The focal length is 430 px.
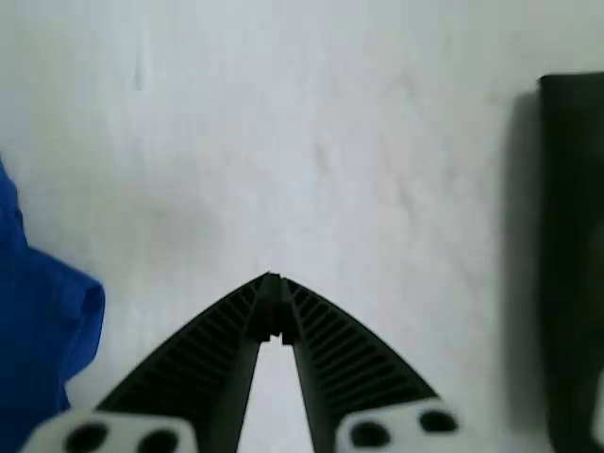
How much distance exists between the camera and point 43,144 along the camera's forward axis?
0.18 metres

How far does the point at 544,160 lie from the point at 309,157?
9.2 centimetres

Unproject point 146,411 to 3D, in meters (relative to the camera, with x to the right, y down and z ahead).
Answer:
(-0.028, 0.034, 0.079)

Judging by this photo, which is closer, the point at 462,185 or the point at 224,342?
the point at 224,342

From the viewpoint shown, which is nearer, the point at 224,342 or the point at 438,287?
the point at 224,342

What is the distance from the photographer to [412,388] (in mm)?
85

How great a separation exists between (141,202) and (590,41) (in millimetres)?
191

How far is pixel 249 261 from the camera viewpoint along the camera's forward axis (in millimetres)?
181

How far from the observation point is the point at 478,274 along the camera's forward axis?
174 mm

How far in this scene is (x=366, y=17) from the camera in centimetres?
17.0

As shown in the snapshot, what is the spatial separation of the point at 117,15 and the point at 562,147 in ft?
0.60

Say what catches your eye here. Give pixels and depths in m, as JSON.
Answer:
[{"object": "blue shirt", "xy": [39, 359], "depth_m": 0.172}, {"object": "black shirt", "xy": [576, 237], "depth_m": 0.156}]

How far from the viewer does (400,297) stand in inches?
6.98

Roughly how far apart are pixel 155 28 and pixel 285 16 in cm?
5.4

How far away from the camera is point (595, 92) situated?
0.525ft

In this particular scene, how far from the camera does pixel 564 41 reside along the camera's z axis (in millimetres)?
165

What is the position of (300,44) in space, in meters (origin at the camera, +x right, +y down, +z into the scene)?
(0.000, -0.074, 0.173)

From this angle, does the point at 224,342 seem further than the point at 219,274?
No
